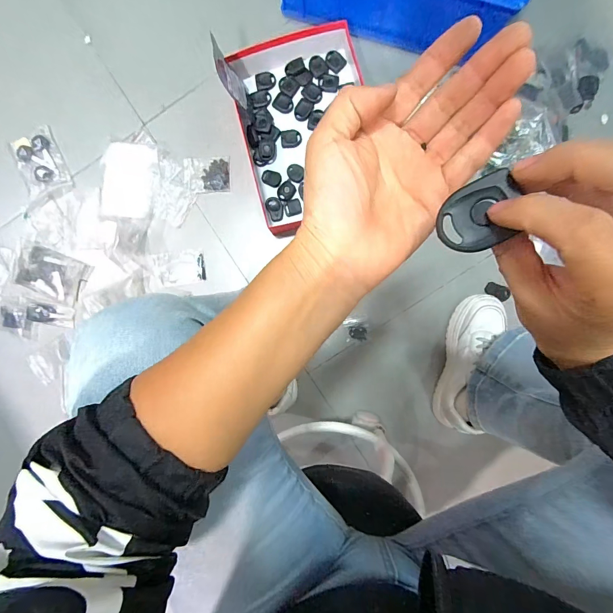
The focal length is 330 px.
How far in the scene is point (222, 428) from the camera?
17.3 cm

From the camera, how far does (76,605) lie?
132 millimetres

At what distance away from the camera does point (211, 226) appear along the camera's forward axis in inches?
26.05

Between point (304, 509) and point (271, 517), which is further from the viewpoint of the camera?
point (304, 509)

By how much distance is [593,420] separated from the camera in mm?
182

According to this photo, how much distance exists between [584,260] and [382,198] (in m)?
0.097

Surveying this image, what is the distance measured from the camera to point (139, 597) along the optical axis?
15.6cm

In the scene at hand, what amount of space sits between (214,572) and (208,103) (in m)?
0.728

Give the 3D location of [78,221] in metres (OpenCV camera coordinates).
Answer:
(-0.458, -0.170, 0.669)

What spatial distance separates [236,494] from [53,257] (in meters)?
0.661

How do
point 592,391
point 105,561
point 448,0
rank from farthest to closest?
point 448,0
point 592,391
point 105,561

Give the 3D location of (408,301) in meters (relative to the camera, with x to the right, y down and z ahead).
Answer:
(0.196, -0.009, 0.637)

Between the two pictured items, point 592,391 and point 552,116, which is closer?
point 592,391

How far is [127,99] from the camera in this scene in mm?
666

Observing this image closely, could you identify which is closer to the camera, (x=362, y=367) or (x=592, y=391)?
(x=592, y=391)

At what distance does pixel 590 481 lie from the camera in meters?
0.276

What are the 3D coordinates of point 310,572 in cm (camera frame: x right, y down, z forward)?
(0.3, 25.1, 31.4)

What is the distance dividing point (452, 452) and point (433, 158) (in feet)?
2.236

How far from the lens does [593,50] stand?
0.590 metres

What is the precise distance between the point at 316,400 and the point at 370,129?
0.559 meters

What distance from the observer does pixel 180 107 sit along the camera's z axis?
2.151ft

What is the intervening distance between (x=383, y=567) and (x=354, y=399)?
343 millimetres

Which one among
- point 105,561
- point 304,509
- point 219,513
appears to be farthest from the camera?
point 304,509
